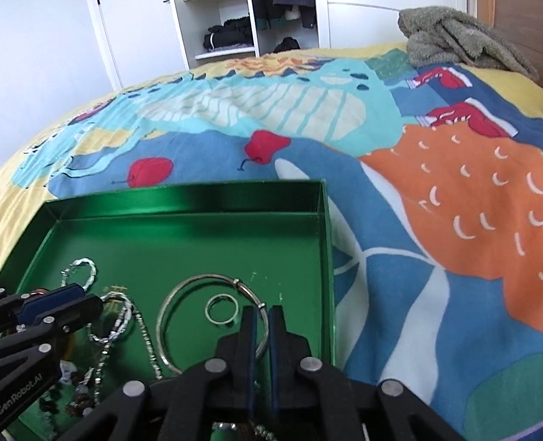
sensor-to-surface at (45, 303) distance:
12.5 centimeters
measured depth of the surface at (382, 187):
17.9 centimeters
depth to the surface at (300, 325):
14.3 centimeters
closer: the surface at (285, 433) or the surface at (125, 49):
the surface at (285, 433)
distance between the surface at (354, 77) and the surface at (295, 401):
56.4 centimeters
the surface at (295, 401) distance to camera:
5.9 centimeters
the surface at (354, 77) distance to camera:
47.3 centimeters
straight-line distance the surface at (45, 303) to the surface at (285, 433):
17.2 centimeters
